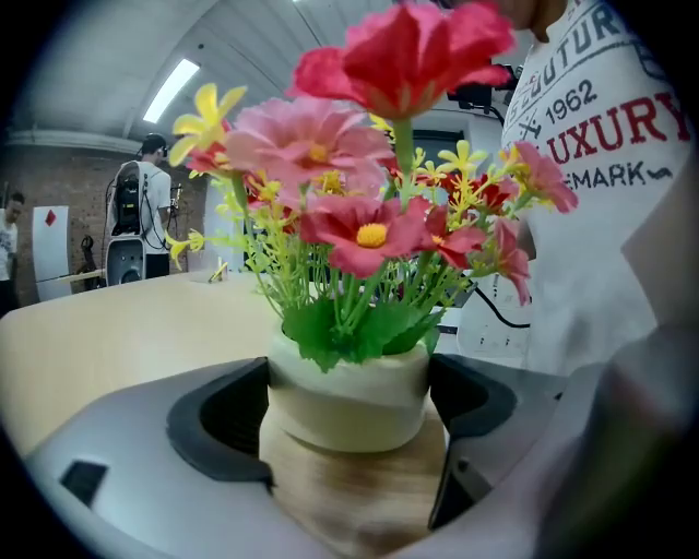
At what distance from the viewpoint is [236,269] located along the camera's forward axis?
274.8 cm

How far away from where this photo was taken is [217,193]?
2646 mm
